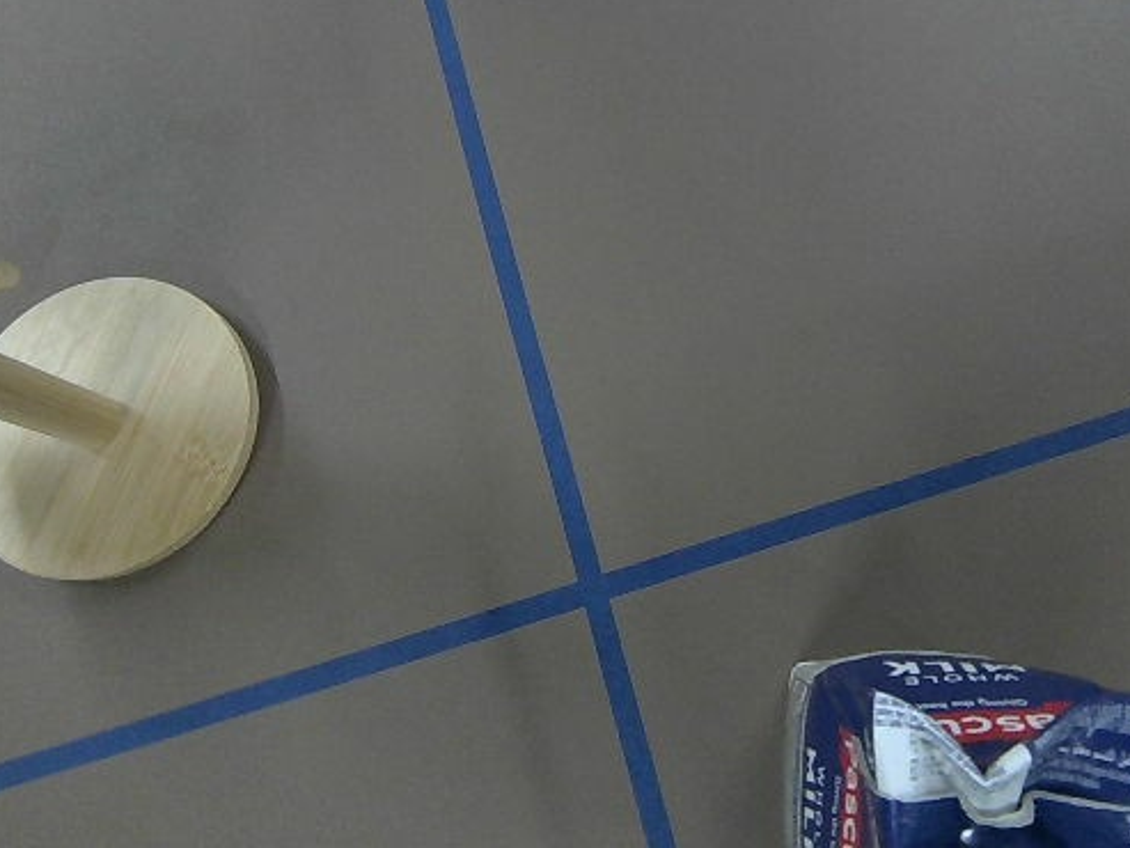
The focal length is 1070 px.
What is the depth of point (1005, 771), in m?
0.212
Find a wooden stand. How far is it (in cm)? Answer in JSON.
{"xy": [104, 422], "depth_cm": 43.2}
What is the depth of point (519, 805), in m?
0.404
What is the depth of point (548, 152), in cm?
48.7
